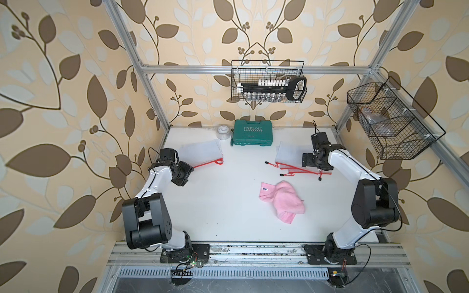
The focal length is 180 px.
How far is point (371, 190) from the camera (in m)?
0.467
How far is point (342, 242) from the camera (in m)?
0.614
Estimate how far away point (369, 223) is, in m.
0.474
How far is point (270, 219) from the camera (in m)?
0.855
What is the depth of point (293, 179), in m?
0.990
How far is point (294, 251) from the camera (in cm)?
76.6
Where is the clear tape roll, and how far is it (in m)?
(223, 132), 1.192 m
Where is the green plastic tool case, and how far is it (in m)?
(259, 133), 1.149 m
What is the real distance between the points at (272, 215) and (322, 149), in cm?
39.7
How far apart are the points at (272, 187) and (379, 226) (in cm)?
49.3
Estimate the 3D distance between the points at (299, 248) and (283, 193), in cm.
23.6
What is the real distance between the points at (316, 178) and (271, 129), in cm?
41.2
